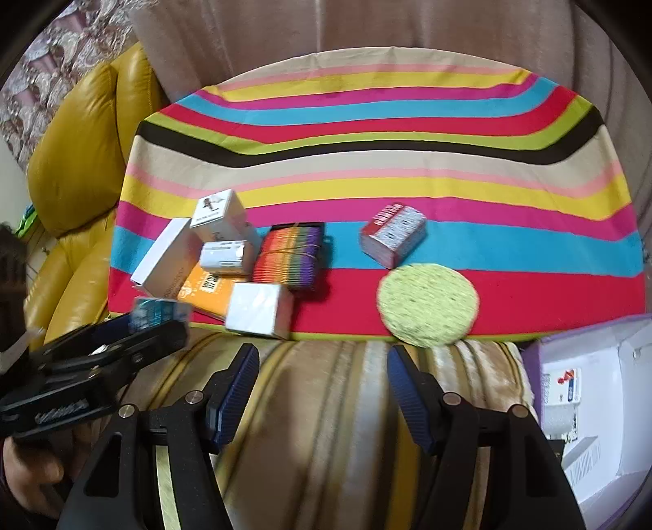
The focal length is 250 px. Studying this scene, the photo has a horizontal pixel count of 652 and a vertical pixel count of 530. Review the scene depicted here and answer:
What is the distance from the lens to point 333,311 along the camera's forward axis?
0.683ft

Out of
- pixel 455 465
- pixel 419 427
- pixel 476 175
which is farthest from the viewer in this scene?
pixel 476 175

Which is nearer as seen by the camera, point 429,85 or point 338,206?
point 338,206

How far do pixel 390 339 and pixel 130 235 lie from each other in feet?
1.28

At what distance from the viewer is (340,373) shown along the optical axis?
136mm

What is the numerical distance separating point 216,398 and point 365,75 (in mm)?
622

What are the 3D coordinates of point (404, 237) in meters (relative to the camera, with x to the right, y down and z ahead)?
(0.071, -0.038, 0.203)

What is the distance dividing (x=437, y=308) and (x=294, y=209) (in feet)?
0.67

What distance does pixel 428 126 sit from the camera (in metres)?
0.37

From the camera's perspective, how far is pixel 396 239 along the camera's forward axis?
0.20 metres

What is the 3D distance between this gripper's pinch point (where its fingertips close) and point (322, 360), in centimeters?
2.3

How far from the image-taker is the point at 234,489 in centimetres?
8.2

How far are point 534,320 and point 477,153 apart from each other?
0.29m

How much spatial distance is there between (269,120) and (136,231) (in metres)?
0.36

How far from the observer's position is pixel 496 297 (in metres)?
0.18

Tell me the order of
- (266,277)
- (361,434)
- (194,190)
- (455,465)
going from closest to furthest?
(455,465) → (361,434) → (266,277) → (194,190)

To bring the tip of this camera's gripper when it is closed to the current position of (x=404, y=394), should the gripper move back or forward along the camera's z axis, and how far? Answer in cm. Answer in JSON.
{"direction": "back", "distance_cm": 4.3}

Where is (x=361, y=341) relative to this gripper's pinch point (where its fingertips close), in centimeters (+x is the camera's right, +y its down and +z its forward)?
(2.9, 0.8, 5.7)

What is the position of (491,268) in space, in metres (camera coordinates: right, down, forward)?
(0.160, -0.013, 0.197)

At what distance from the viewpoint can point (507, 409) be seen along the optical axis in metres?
0.10

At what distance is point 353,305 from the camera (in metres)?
0.21

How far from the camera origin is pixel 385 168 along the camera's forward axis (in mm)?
311

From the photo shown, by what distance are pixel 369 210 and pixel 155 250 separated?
9.12 inches

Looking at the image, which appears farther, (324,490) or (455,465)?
(324,490)

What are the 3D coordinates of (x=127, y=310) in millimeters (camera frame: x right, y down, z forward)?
(-263, 39, 266)

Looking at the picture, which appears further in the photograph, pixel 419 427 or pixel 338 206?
pixel 338 206

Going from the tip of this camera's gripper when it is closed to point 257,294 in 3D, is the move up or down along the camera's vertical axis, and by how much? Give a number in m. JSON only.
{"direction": "up", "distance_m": 0.027}
